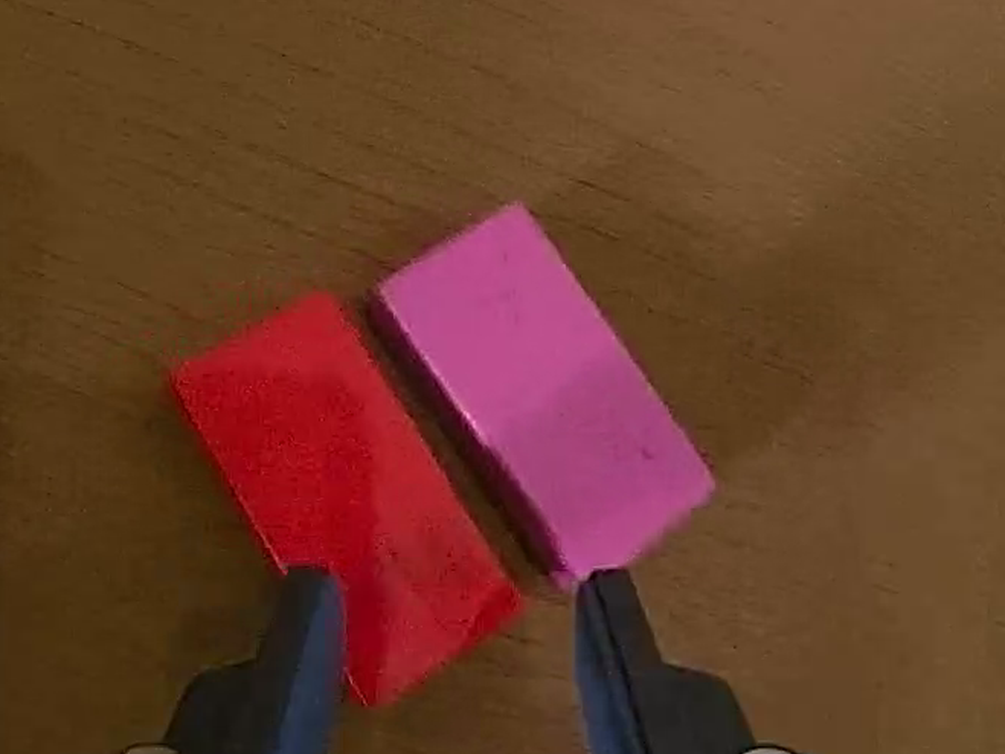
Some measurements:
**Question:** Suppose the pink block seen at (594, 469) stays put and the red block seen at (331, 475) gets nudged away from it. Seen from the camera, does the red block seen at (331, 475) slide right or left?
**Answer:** Left.

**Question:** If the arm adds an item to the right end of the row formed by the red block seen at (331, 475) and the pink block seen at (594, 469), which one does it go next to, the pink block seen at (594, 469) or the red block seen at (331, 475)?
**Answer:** The pink block.

